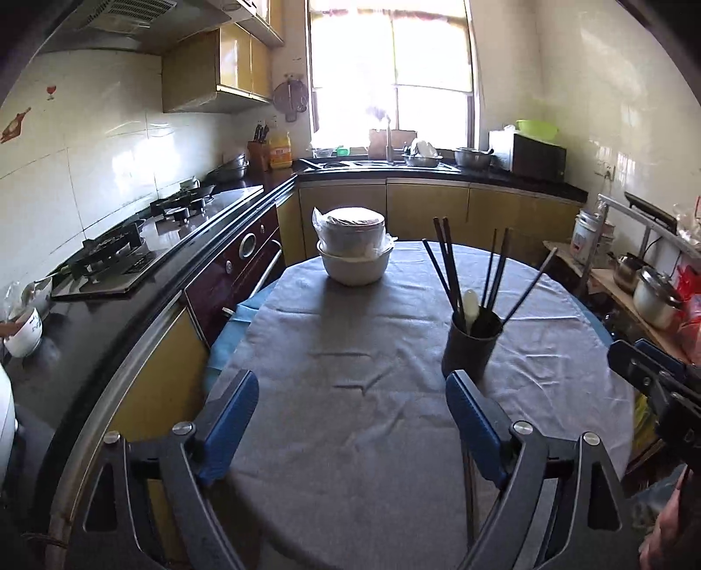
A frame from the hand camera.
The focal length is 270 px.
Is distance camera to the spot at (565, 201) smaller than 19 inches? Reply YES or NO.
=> NO
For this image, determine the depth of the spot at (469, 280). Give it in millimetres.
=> 645 millimetres
